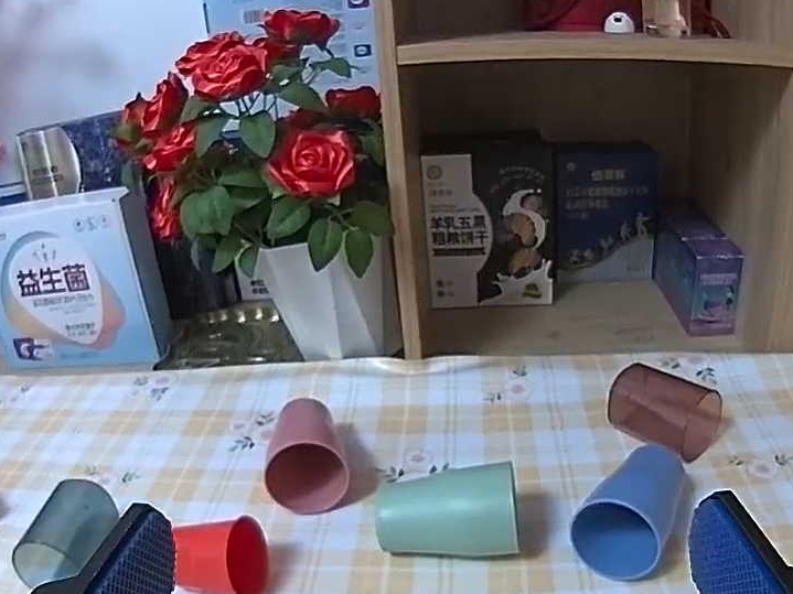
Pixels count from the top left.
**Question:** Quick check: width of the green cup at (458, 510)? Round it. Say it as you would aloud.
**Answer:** Six centimetres.

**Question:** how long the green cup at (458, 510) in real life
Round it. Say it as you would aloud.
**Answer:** Ten centimetres.

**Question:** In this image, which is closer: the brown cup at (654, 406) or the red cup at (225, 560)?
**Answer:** The red cup.

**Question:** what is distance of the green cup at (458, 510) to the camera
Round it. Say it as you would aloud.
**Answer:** Forty-eight centimetres.

